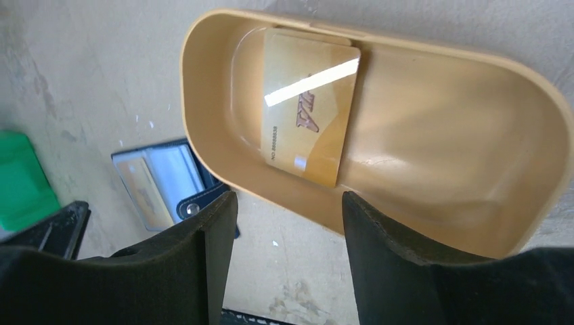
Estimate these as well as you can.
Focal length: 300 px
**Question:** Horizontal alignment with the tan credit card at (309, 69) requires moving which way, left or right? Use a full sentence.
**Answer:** Compared with the jaws, the tan credit card at (309, 69) is off to the right.

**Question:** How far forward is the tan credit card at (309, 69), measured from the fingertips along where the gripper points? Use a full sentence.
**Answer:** Looking down the gripper's axis, the fingertips are behind the tan credit card at (309, 69) by 6.4 centimetres.

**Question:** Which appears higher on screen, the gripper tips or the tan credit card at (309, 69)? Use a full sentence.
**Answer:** The tan credit card at (309, 69) is higher in the frame.

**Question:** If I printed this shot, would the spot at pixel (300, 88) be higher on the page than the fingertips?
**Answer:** Yes.

